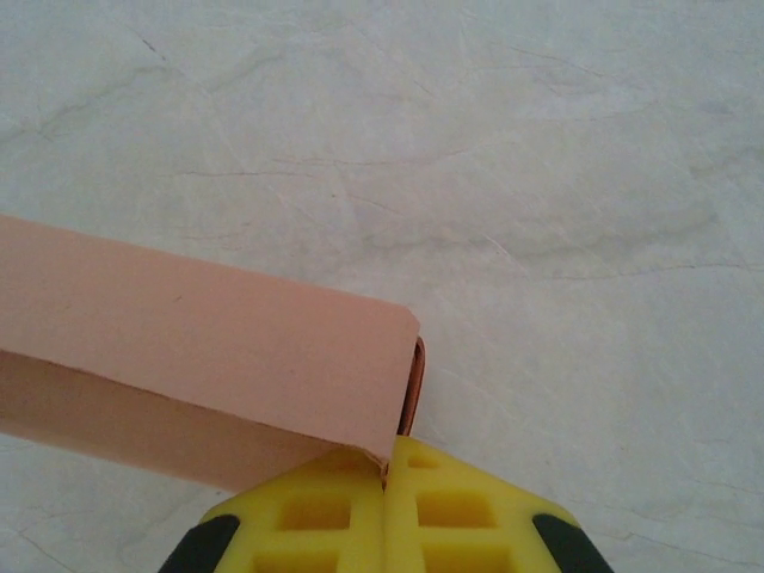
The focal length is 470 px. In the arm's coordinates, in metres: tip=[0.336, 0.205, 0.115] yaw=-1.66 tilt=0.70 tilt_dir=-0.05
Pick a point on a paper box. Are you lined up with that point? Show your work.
Paper box: pixel (203, 346)
Going straight down, the gripper lands at: (390, 434)
Error right in the picture: about -0.033 m
Error up in the picture: about 0.022 m
Picture right, in the arm's axes = (cos(yaw), sin(yaw)) = (cos(-1.66), sin(-1.66)) = (-0.089, -0.996)
Picture up, in the arm's axes = (-sin(yaw), cos(yaw)) = (0.996, -0.089)
Move = error right * picture right + error up * picture up = -0.033 * (-0.089, -0.996) + 0.022 * (0.996, -0.089) = (0.025, 0.031) m
New position = tip + move = (0.336, 0.205) + (0.025, 0.031) = (0.361, 0.236) m
Length of the move = sqrt(0.025^2 + 0.031^2) = 0.040 m
Lined up (within 0.02 m)? 0.040 >= 0.02, so no
